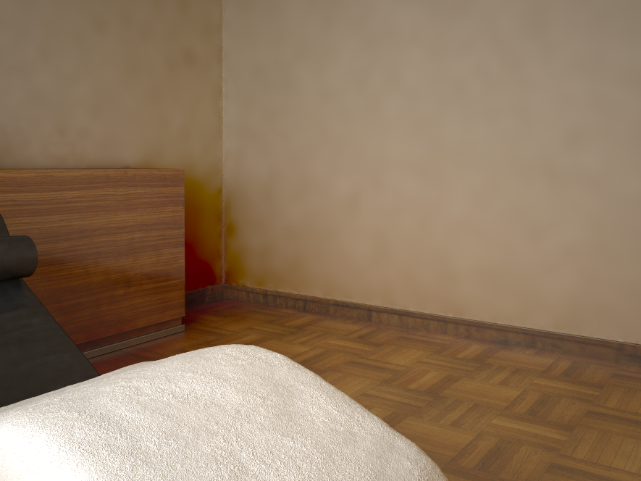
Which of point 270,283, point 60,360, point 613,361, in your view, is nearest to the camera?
point 60,360

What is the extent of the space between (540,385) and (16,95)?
2770mm

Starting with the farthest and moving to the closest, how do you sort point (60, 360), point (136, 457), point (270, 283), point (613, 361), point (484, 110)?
point (270, 283) → point (484, 110) → point (613, 361) → point (60, 360) → point (136, 457)

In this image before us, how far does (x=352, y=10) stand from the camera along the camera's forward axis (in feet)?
12.0

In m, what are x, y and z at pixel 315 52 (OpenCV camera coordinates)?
(-0.03, -1.15, 3.84)

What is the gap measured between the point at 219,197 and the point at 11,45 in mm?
1682

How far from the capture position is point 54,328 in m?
1.88

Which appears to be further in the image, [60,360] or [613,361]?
[613,361]

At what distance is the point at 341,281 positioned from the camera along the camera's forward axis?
3.90m

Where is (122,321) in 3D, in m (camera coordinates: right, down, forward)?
(-0.98, 0.40, 3.19)

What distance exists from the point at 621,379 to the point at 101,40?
3088 mm

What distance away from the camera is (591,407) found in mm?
2522

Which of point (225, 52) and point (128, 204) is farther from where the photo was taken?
point (225, 52)

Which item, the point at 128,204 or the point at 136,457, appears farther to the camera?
the point at 128,204

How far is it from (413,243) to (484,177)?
551 millimetres

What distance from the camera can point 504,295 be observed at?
3.36m

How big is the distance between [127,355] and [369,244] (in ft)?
4.84

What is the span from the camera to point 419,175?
11.6 ft

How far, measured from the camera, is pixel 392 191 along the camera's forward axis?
12.0ft

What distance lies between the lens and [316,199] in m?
3.94

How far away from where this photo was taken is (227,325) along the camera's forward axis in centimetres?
369

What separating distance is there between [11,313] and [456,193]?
7.59 ft

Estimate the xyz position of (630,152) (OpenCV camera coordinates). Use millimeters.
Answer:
(1424, -406, 2952)
